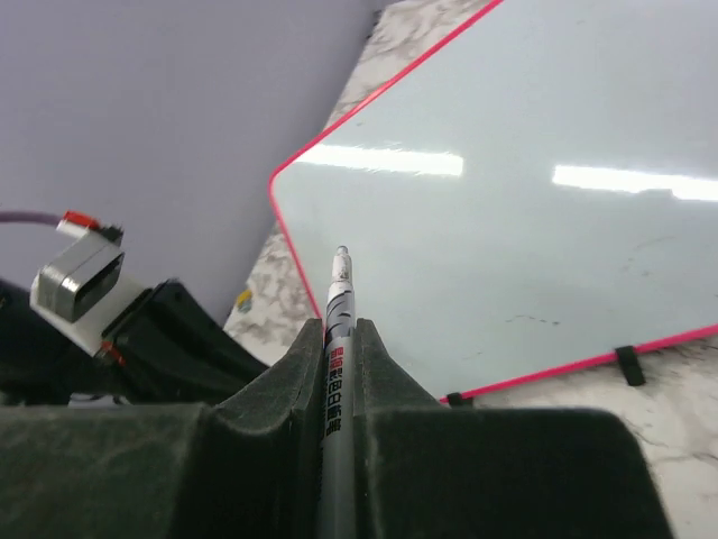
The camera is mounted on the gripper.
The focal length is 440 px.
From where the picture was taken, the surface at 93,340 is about 27.5 cm away.
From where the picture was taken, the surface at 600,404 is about 35.8 cm away.
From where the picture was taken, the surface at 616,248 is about 32.9 cm away.
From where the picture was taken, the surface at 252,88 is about 77.4 cm away.
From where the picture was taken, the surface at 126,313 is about 29.3 cm away.
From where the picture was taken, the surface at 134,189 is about 70.0 cm away.
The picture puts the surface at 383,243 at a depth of 43.7 cm.
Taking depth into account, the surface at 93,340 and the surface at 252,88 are 62.0 cm apart.
